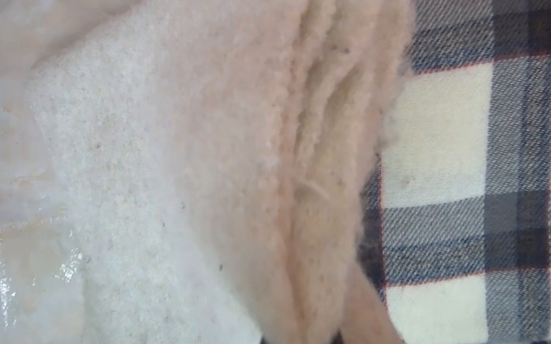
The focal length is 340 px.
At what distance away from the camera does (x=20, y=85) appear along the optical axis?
306mm

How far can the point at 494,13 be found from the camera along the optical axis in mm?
191

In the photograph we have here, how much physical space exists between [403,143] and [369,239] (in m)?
0.067

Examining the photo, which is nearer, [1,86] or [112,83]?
[112,83]

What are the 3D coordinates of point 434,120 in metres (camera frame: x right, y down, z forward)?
(0.104, -0.031, 0.210)

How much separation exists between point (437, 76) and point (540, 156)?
86 millimetres

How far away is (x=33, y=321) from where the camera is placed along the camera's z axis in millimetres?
343

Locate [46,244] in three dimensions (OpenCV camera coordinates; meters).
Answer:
(-0.207, 0.058, 0.330)

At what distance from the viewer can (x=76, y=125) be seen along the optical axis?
253 mm

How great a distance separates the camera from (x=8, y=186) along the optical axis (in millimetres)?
322

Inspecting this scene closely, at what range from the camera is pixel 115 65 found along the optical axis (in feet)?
0.742

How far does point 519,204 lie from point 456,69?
0.320ft

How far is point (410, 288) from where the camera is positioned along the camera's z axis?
24.2 centimetres

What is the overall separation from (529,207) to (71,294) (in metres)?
0.383

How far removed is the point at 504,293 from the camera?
0.240m

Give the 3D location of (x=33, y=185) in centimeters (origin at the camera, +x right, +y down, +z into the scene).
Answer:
(-21.7, 0.9, 32.1)

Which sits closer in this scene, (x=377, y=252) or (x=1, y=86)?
(x=377, y=252)

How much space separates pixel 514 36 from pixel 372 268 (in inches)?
6.67

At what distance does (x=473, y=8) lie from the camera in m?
0.192

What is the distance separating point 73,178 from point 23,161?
98mm

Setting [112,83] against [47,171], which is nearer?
[112,83]
